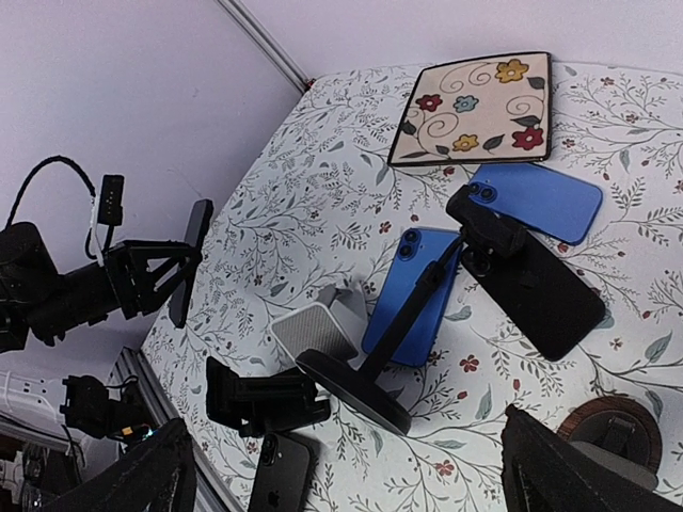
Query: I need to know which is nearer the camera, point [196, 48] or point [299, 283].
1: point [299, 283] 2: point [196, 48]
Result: 1
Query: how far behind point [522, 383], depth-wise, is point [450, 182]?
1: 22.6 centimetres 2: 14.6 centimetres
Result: 2
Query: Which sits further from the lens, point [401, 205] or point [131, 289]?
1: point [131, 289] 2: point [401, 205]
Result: 2
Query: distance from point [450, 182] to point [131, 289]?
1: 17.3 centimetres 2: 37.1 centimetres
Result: 2
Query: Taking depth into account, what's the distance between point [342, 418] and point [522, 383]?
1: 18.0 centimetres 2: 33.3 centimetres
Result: 1
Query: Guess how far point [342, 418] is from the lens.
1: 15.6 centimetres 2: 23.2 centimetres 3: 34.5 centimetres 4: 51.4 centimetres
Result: 3
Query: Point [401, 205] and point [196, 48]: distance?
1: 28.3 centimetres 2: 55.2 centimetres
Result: 2
